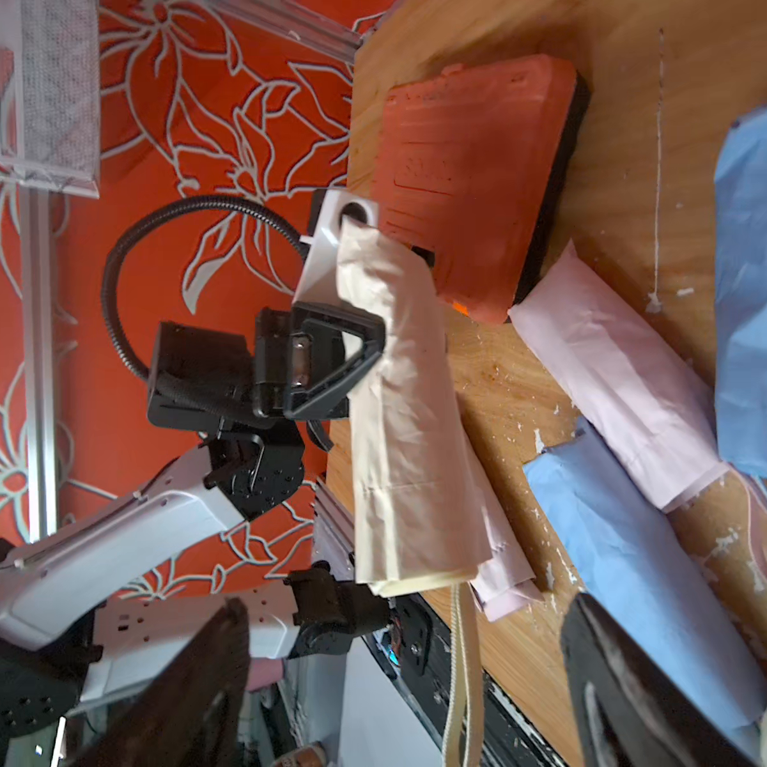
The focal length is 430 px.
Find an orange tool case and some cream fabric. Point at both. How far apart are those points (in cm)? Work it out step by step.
Orange tool case: at (481, 126), depth ≈ 36.4 cm
Cream fabric: at (421, 536), depth ≈ 18.4 cm
Difference in the image plane ≈ 26.7 cm
Depth difference = 36.4 - 18.4 = 18.0 cm
Straight-line distance = sqrt(difference in the image plane^2 + depth difference^2) = sqrt(26.7^2 + 18.0^2) = 32.2 cm
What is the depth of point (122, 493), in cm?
67.8
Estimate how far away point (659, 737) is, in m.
0.067
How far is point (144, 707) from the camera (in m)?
0.065
